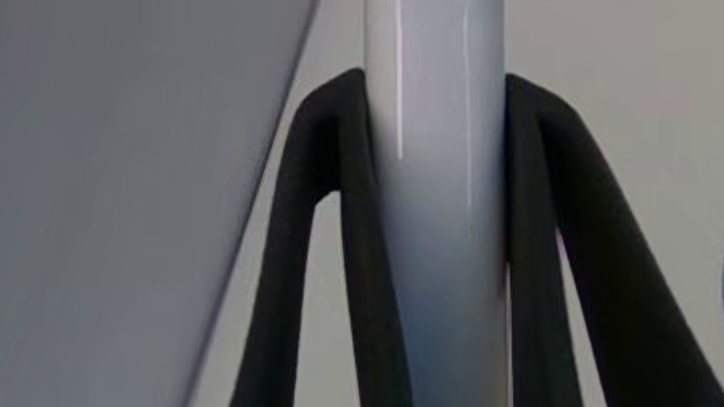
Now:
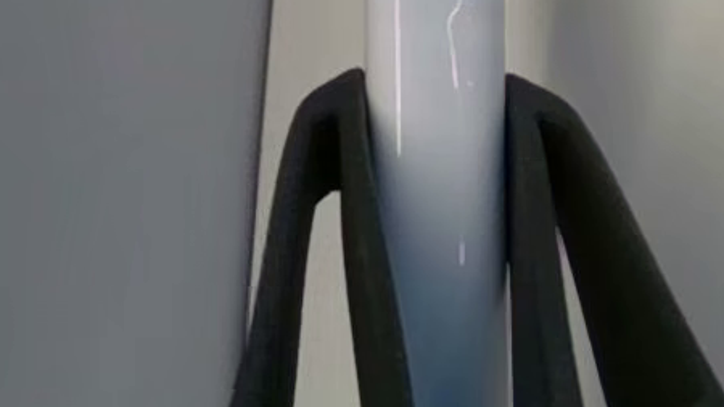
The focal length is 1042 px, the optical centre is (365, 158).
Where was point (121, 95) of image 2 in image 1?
out of view
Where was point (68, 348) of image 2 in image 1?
[220, 54]
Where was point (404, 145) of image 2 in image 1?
moved
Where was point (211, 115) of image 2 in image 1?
out of view
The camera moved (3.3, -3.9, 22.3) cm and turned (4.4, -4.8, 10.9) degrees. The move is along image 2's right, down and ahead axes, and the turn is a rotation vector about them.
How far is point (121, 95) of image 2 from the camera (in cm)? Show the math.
Match in image 1: out of view, so can't triangulate
Depth ≈ 20.4 cm
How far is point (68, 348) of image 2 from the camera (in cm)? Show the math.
Match in image 1: (220, 54)
Lens distortion: small
With the camera's turn undone = (220, 54) rotated by (-4.4, 4.8, -10.9) degrees = (299, 155)
Shift in x = 299 - 68 = 231 px
Pixels from centre = 299 - 365 = -66 px
Depth = (focal length × move right - pixels from centre × move ahead) / shift = (1042 × 3.3 - (-66) × 22.3) / 231 = (3438.6 - (-1471.8)) / 231 = 4910.4 / 231 = 21.3 cm
